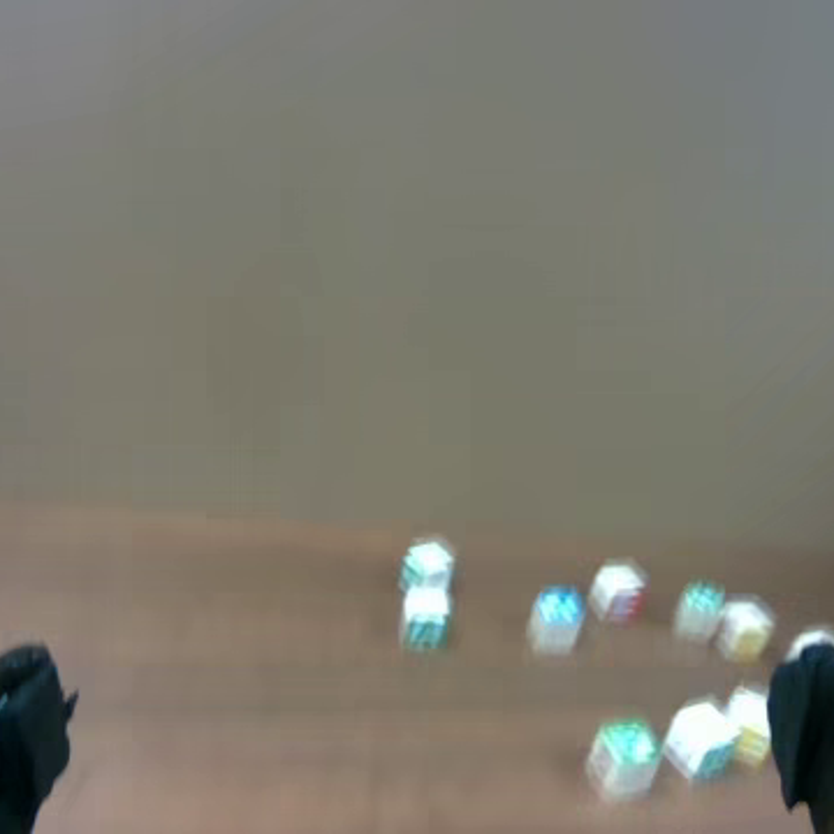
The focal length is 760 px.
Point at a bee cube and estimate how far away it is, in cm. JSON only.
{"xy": [554, 626], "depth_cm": 58.2}
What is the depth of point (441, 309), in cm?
63.7
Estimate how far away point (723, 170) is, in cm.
62.2
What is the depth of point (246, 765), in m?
0.44
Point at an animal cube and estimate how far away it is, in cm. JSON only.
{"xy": [626, 751], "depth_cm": 45.8}
